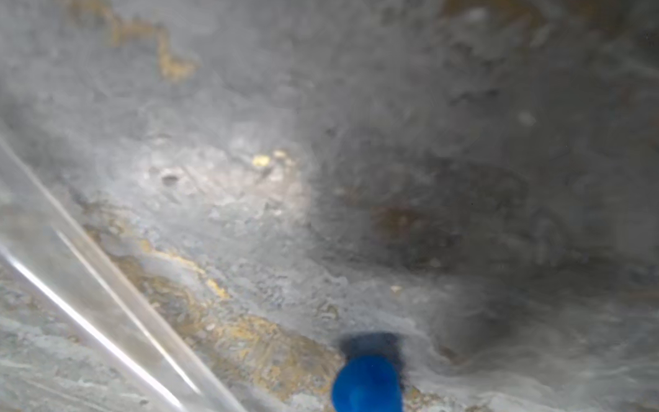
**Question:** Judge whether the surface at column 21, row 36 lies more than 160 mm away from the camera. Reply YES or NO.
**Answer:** NO

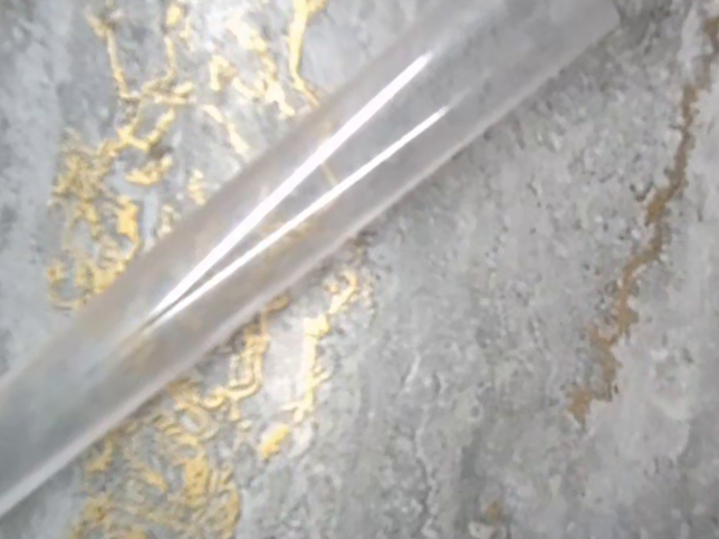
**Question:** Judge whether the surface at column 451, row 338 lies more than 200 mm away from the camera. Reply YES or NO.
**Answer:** NO

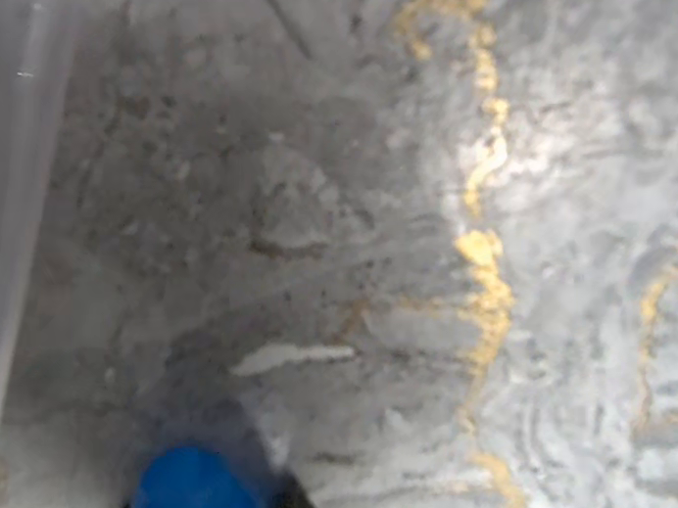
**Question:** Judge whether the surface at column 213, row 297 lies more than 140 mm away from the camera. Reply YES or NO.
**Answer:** NO

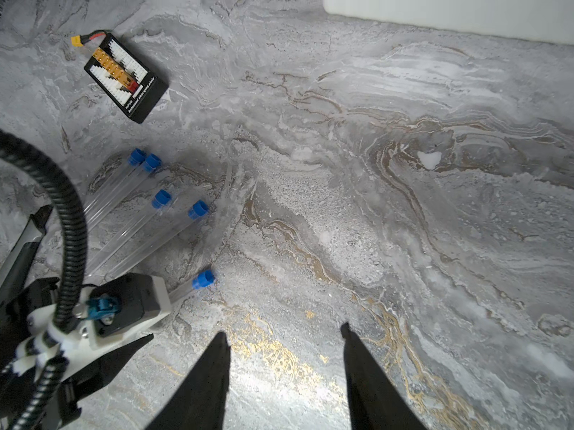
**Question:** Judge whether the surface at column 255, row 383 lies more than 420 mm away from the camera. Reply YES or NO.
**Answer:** NO

